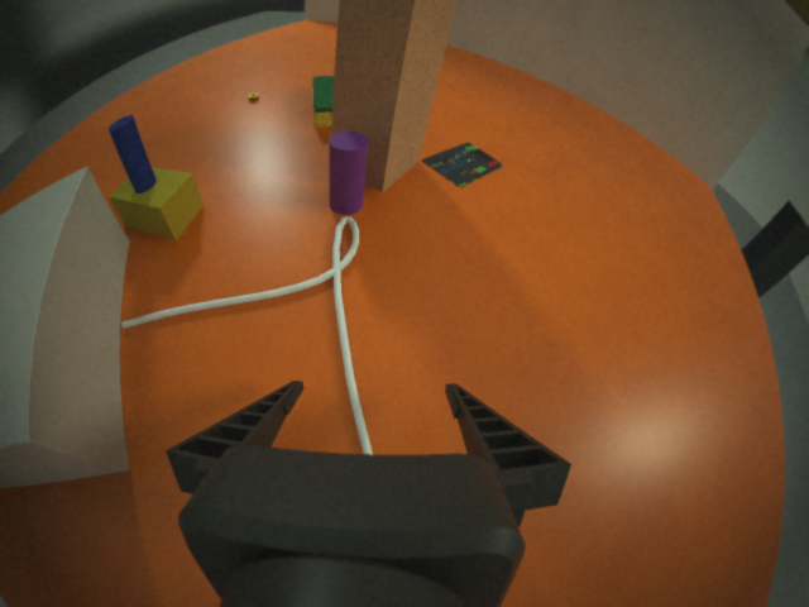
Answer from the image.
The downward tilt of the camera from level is 57°.
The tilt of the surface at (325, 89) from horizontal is 0°.
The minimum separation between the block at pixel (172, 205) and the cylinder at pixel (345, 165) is 11.5 centimetres.
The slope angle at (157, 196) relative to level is 0°.
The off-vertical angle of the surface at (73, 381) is 0°.
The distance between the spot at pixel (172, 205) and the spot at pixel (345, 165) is 14.1 centimetres.
